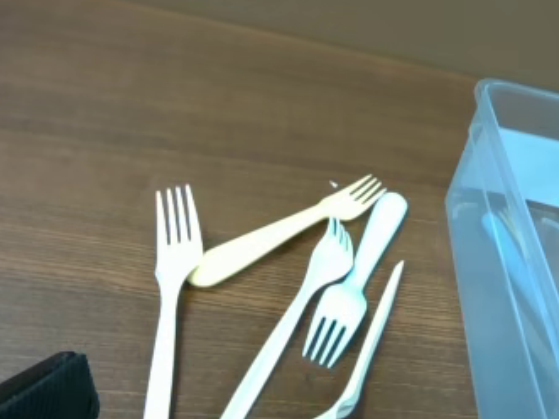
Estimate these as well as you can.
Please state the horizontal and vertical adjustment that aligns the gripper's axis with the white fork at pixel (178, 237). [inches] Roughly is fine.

4 in to the left and 4 in down

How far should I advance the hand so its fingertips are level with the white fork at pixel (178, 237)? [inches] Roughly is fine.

about 8 in

